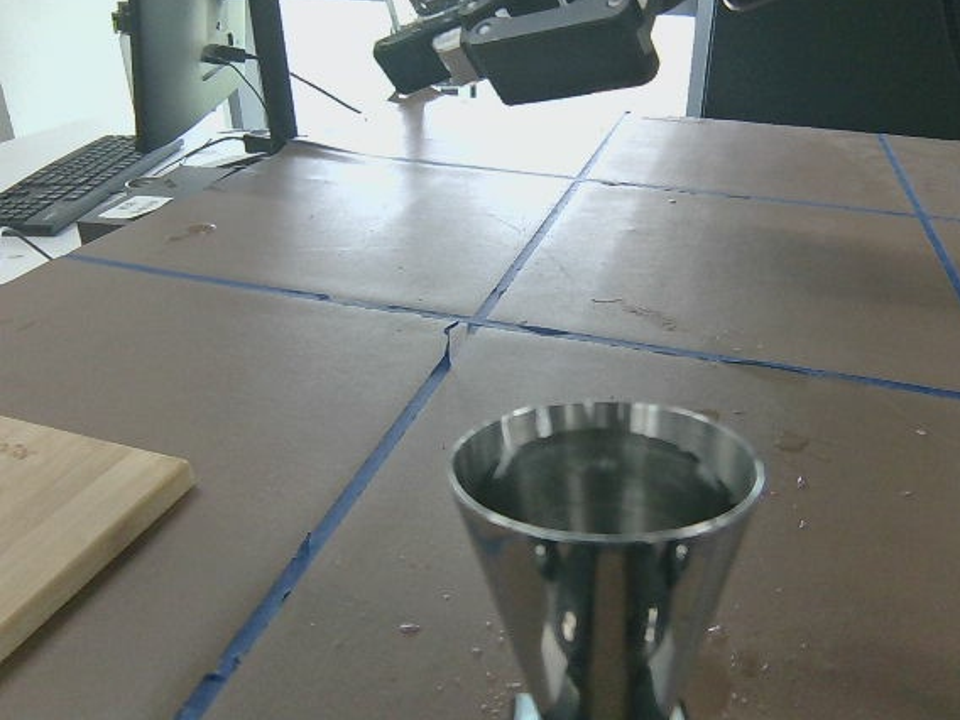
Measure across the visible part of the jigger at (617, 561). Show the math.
True size ~ 4.3 cm
Opposite edges: (480, 561), (730, 561)
Size in the image = 730 - 480 = 250 px
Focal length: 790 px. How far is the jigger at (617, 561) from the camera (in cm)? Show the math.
Distance = focal length * true size / size in the image = 790 * 4.3 / 250 = 13.6 cm
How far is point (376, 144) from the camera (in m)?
1.075
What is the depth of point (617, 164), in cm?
103.7
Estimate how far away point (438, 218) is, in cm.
83.5
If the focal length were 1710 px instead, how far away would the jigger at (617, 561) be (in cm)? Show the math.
Distance = focal length * true size / size in the image = 1710 * 4.3 / 250 = 29.4 cm
